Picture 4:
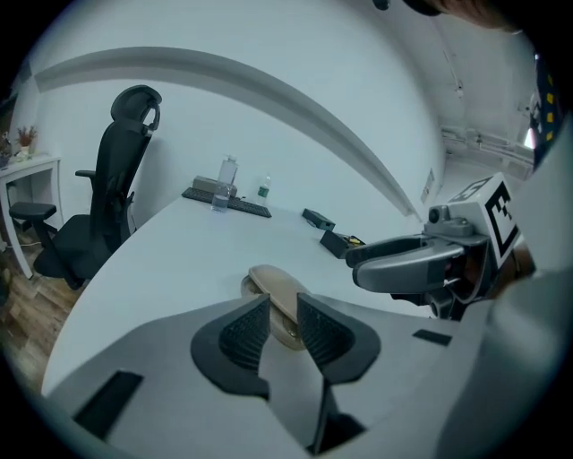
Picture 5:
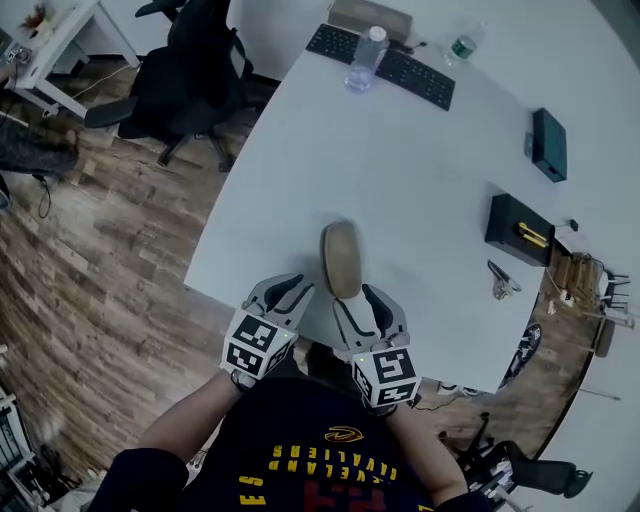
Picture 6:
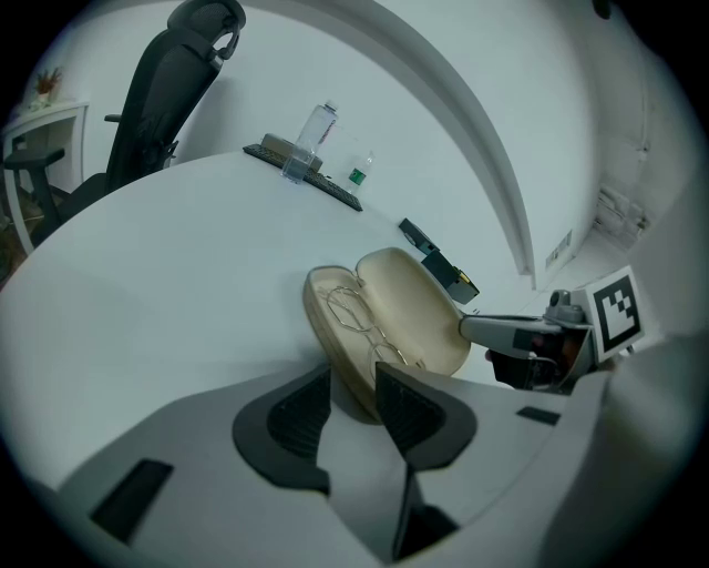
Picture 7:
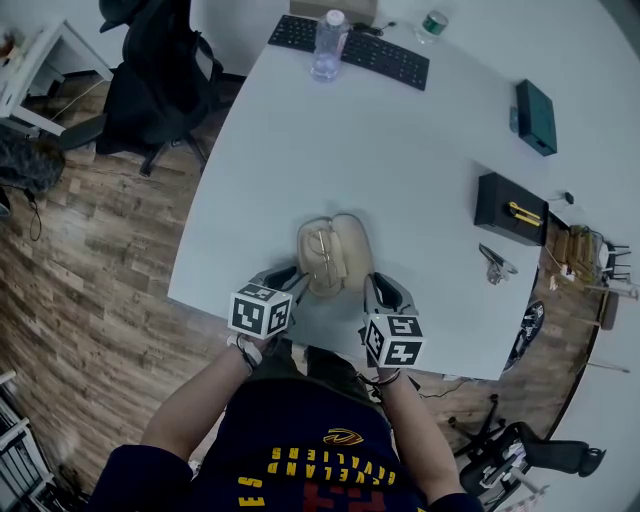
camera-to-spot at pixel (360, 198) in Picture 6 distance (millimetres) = 804
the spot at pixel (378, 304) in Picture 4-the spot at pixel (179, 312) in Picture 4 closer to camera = spot at pixel (179, 312) in Picture 4
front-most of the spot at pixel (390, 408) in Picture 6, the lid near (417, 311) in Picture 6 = spot at pixel (390, 408) in Picture 6
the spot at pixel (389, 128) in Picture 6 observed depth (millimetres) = 583
